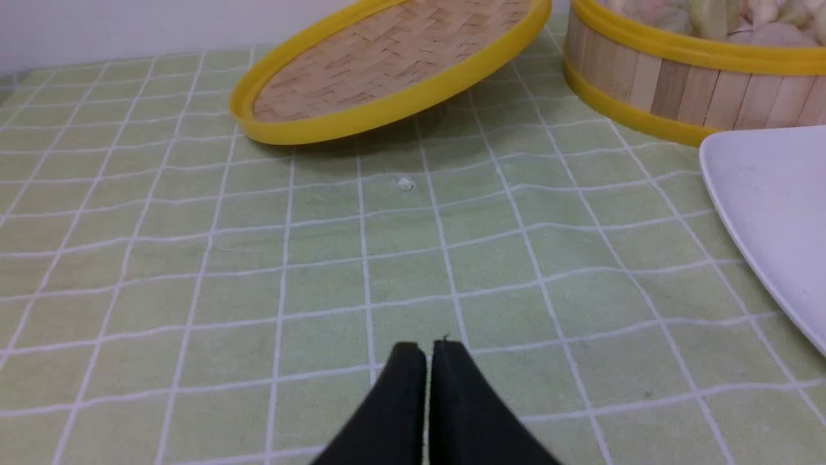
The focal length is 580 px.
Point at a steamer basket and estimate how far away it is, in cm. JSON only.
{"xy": [686, 88], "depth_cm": 39.0}
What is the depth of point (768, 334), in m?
0.286
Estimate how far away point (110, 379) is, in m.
0.294
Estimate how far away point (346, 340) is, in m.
0.301
